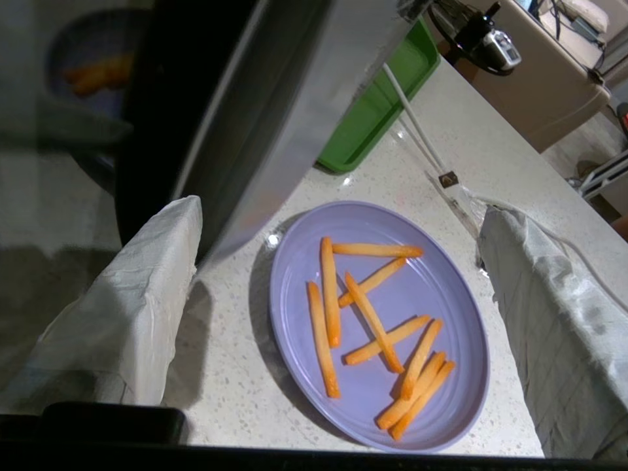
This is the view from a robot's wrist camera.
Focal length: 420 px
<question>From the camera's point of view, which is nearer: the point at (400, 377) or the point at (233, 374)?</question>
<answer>I'd say the point at (233, 374).</answer>
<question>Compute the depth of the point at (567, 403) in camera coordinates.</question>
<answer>Close to 8.2 cm.</answer>
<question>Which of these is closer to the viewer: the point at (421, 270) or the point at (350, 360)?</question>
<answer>The point at (350, 360) sits closer.</answer>
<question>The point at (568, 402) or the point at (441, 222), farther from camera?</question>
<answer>I think the point at (441, 222).</answer>
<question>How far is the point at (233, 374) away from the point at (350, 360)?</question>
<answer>Roughly 8.6 cm.</answer>
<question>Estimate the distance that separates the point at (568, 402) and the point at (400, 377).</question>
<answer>25.5 cm or so.</answer>
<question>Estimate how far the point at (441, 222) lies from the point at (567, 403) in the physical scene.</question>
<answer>I'd say 38.3 cm.</answer>
